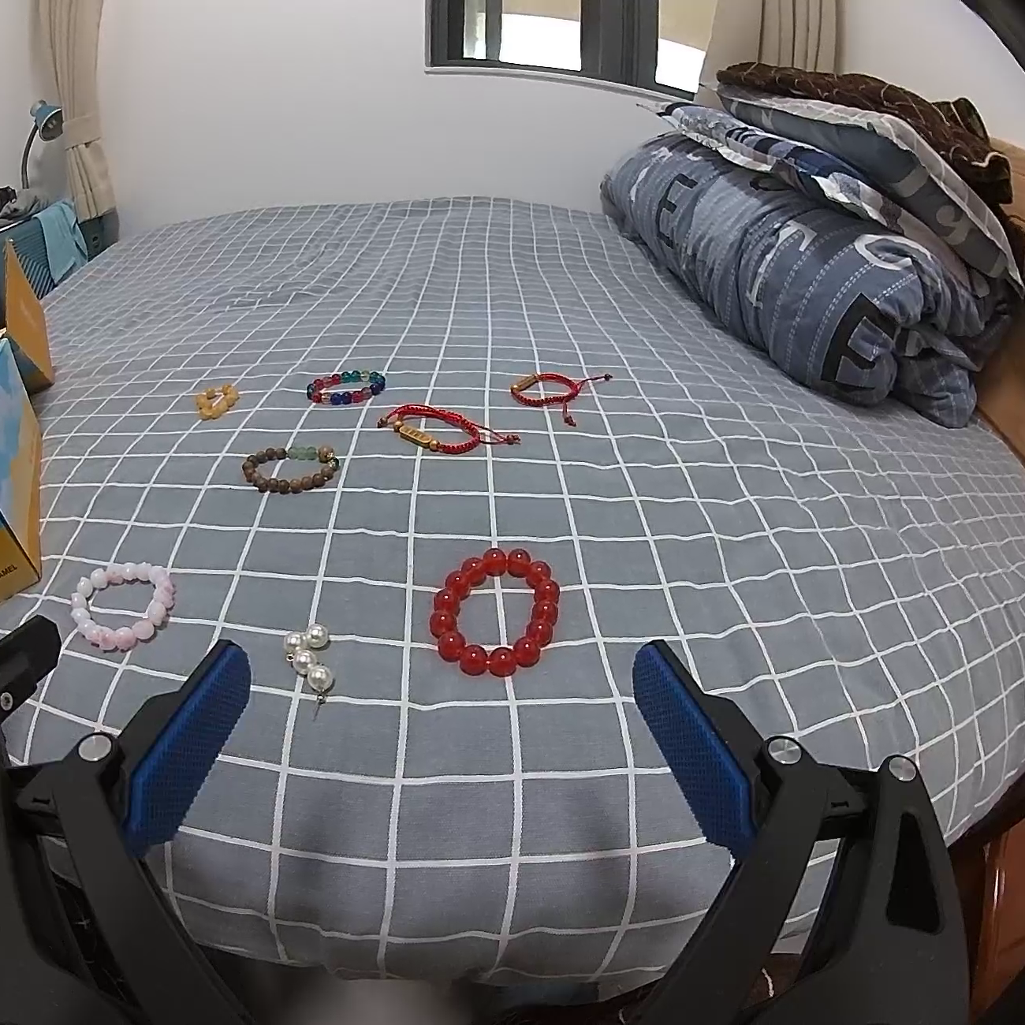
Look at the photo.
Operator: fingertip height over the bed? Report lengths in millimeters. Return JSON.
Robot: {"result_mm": 88}
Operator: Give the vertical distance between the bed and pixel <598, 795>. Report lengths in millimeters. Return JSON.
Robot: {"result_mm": 0}
